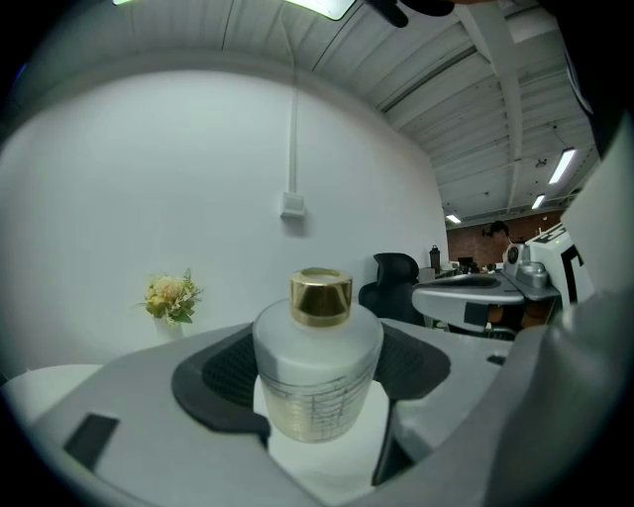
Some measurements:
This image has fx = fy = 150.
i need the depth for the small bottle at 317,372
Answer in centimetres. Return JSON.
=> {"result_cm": 5.1}
